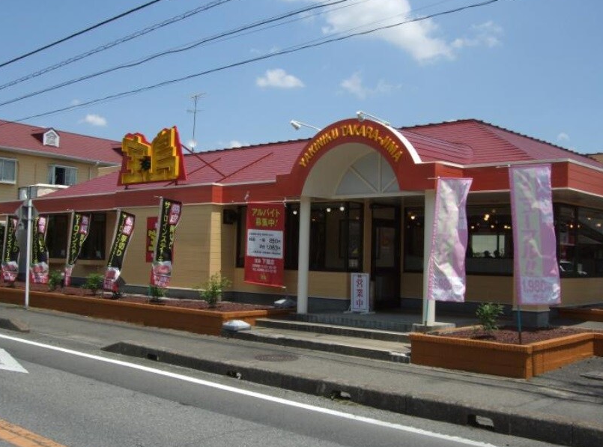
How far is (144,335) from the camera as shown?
14940mm

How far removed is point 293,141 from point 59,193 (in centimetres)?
1107

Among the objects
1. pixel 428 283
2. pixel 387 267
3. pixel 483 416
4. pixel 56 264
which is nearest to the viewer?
pixel 483 416

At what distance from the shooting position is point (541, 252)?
10.8m

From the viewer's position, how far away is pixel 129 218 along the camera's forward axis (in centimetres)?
1915

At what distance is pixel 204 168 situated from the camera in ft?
74.7

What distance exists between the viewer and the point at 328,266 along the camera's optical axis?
17097 millimetres

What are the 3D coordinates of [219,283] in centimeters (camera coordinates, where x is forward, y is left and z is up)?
(1824, 225, -164)

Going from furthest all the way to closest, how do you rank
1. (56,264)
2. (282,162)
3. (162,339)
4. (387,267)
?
(56,264) → (282,162) → (387,267) → (162,339)

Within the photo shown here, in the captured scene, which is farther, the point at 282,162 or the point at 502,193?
the point at 282,162

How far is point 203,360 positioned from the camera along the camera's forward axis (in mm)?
10992

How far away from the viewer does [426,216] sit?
1329 centimetres

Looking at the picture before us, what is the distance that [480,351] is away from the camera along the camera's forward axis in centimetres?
1054

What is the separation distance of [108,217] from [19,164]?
18284 millimetres

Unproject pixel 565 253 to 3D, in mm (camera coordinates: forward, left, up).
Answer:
(14722, -5852, -665)

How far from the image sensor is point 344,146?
48.3 ft

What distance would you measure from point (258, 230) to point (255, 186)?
1395mm

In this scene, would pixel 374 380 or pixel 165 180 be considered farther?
pixel 165 180

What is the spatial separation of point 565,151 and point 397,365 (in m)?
11.9

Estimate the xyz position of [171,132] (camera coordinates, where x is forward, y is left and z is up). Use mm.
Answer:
(20077, 3930, 2757)

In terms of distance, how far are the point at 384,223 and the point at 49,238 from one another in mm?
15875

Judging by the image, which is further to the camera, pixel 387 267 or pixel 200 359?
pixel 387 267

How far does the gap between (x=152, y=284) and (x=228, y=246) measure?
266 cm
